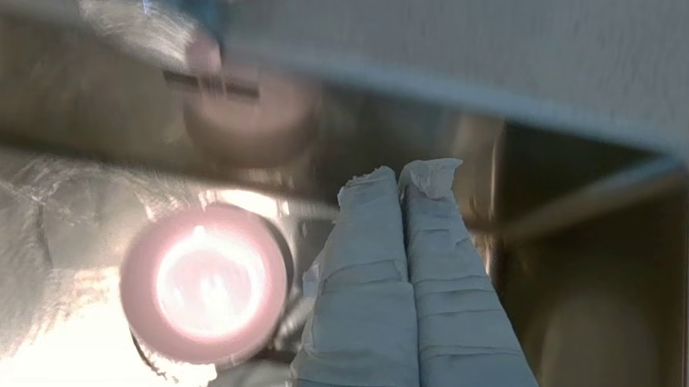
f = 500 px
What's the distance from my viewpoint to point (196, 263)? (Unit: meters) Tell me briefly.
Point (196, 263) has a depth from the camera of 0.410 m.
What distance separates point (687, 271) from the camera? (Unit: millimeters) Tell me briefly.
Relative to the camera, point (687, 271) sits at a depth of 257 mm.
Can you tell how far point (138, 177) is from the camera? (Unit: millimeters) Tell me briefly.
Seen from the camera, point (138, 177) lies at a depth of 421 mm.
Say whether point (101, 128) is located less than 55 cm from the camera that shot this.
yes
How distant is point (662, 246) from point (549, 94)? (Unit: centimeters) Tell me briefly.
The distance from point (549, 94) to point (662, 246) is 11.1 cm.
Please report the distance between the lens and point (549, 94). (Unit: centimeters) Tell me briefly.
The range from the camera to point (549, 94) is 26.1 cm.
